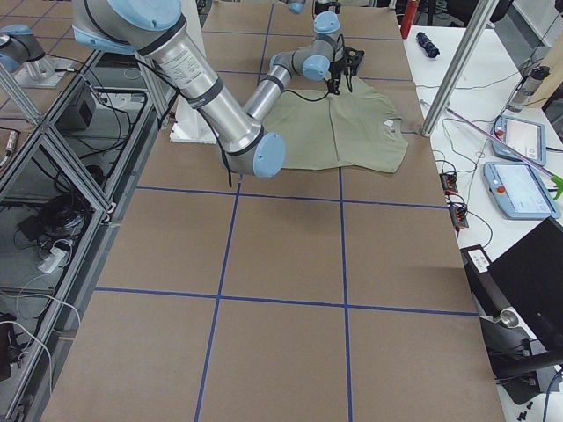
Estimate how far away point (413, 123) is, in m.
1.492
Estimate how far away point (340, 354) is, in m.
0.925
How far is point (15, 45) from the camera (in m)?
1.501
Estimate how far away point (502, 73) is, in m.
1.896
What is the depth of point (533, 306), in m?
0.887
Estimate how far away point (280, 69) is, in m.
1.038
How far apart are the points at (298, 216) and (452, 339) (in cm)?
61.2
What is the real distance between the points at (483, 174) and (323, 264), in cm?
89.2
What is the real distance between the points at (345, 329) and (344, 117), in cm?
97.2
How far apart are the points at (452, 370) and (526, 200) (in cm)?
83.8
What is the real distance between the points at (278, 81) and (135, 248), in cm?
73.8
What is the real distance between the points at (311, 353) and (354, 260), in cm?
33.0
